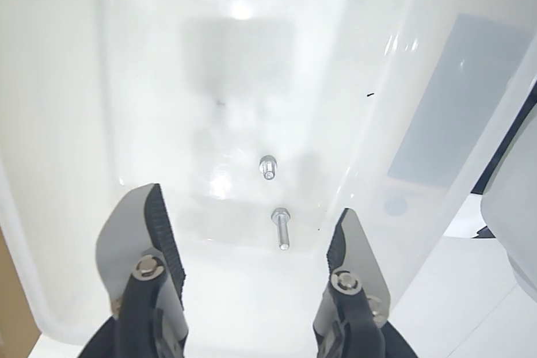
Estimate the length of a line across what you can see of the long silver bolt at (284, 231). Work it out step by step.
Actual size ≈ 3.3 cm
Edges: (278, 208), (289, 247)
Apparent size = √((289 - 278)² + (247 - 208)²) = 41 px
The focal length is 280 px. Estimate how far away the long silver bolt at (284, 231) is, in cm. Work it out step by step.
Depth = focal length × actual size / apparent size = 280 × 3.3 / 41 = 22.5 cm
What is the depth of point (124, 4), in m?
0.154
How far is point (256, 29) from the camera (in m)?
0.161
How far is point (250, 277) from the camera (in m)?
0.268
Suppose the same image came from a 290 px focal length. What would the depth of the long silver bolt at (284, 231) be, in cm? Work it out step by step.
Depth = focal length × actual size / apparent size = 290 × 3.3 / 41 = 23.3 cm
